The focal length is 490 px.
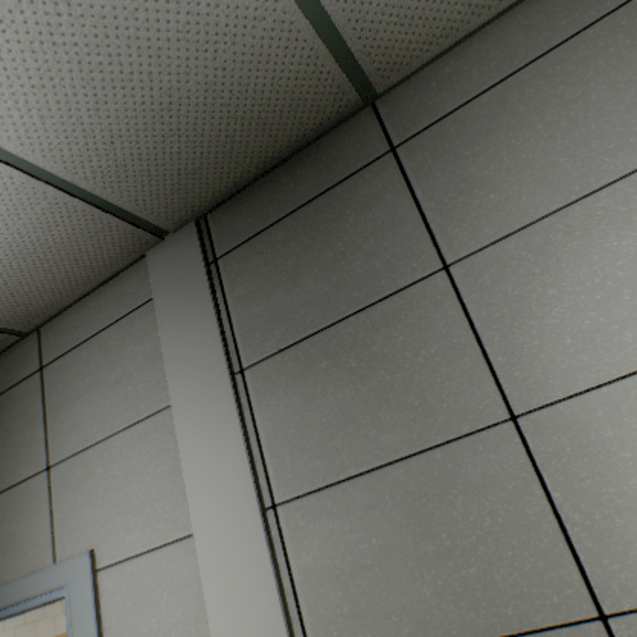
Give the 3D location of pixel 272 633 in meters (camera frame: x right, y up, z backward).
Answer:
(-0.14, -0.95, -1.46)

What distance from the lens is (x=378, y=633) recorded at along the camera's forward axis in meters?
1.34

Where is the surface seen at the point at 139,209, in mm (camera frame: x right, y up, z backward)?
(-688, 419, -1915)

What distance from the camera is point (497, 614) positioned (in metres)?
1.21

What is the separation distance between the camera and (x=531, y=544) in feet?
3.95

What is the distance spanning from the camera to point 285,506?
1.57 meters

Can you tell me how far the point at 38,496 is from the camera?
220cm

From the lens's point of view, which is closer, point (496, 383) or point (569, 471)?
point (569, 471)

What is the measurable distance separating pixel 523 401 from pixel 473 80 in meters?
1.05

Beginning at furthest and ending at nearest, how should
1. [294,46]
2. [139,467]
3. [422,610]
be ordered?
1. [139,467]
2. [294,46]
3. [422,610]

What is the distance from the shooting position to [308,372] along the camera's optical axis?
1.65m

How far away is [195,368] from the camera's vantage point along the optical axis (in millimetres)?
1863

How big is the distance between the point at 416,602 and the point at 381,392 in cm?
58

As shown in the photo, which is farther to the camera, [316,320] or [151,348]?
[151,348]

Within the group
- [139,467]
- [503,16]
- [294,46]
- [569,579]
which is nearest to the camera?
[569,579]

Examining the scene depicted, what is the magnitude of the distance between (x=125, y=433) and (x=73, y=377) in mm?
460

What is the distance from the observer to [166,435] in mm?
1903

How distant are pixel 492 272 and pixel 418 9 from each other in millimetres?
824

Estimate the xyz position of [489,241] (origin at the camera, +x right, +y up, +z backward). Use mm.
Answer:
(511, 228, -1439)

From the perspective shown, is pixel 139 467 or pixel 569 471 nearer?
pixel 569 471

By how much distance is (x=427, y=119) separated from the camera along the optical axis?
164 cm

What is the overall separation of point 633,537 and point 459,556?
1.37ft

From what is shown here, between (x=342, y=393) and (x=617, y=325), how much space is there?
80 centimetres
